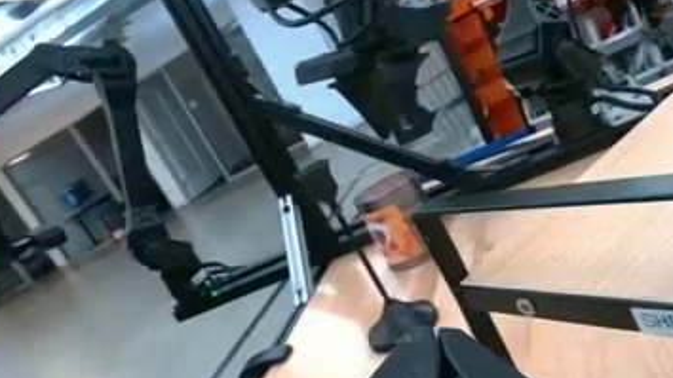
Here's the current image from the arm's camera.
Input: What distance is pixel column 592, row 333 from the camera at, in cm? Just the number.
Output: 32.6
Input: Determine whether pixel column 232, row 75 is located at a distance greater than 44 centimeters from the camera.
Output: yes
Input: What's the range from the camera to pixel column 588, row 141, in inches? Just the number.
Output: 21.8
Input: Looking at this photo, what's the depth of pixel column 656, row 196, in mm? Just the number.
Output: 144
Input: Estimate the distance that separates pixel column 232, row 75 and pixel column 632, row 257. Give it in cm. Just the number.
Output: 66.9
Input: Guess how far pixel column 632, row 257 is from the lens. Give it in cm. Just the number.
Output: 15.1
